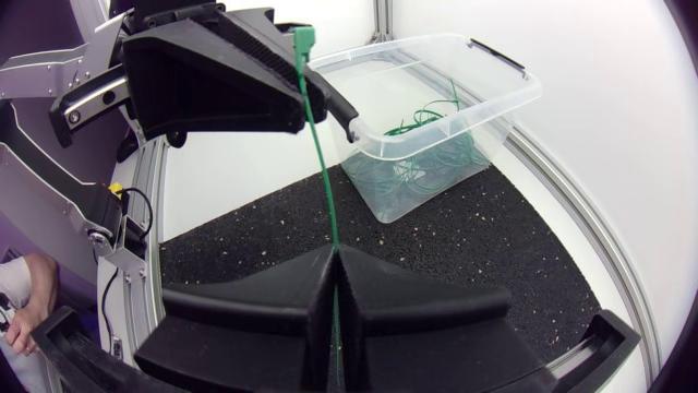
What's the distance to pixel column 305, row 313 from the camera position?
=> 1.5 inches
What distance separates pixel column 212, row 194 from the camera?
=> 16.1 inches
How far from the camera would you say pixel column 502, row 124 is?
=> 10.8 inches
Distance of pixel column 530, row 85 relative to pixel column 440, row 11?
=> 14.0 inches
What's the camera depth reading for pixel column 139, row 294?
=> 10.4 inches
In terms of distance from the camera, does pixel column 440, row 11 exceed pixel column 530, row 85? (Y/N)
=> Y
